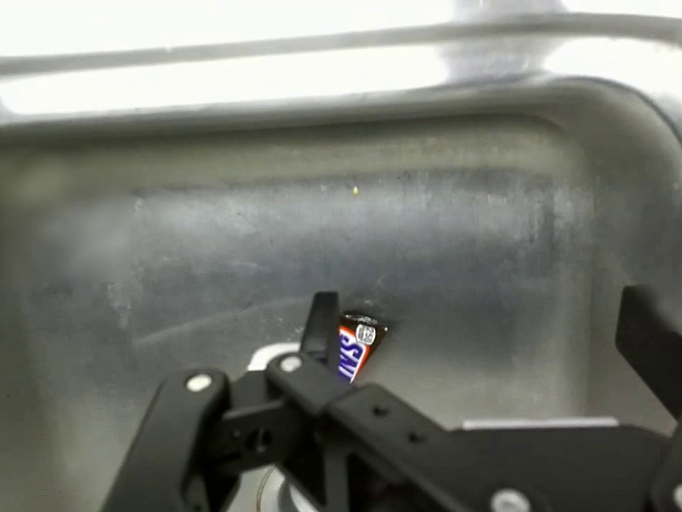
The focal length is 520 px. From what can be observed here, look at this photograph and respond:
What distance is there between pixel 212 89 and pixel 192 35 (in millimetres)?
19

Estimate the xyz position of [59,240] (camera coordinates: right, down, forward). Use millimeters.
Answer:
(-180, -10, 349)

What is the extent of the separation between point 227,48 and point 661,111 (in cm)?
15.4

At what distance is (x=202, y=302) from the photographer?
351mm

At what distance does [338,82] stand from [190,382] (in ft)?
0.39

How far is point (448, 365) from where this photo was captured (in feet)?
1.12

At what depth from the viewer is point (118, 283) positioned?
0.35 metres

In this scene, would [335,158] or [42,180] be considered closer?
[335,158]

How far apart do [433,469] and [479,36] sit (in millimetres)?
149

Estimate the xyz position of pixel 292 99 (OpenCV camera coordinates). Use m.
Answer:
(-0.018, -0.057, 0.191)

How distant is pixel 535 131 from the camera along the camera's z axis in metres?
0.29

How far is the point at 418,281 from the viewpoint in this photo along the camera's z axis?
12.99 inches

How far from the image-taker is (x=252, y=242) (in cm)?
33.6

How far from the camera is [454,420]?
353 millimetres

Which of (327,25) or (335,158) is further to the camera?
(335,158)

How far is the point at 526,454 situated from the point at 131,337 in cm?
32.7

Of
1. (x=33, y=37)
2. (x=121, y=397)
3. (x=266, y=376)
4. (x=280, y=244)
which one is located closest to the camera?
(x=266, y=376)

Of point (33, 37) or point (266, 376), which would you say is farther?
point (33, 37)

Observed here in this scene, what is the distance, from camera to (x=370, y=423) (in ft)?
0.29

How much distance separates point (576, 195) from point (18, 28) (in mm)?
276

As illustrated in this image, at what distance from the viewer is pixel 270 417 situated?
0.11 metres

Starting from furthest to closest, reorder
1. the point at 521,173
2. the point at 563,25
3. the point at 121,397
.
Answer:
the point at 121,397
the point at 521,173
the point at 563,25

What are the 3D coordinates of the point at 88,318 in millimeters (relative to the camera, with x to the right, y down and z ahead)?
(-168, 42, 362)
